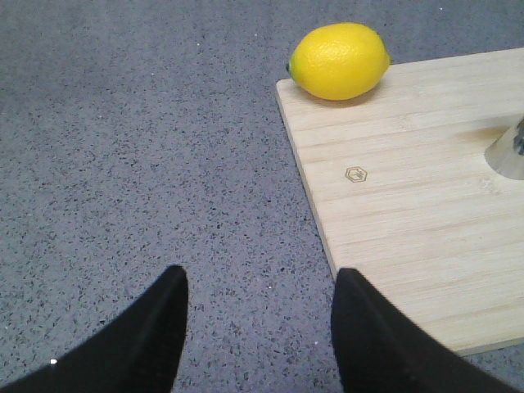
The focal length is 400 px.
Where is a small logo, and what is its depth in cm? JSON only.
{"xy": [355, 173], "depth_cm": 32.1}
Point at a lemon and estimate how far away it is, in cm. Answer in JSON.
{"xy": [341, 60], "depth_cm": 33.8}
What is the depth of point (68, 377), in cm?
6.3
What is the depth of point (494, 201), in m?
0.301
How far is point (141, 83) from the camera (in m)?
0.443
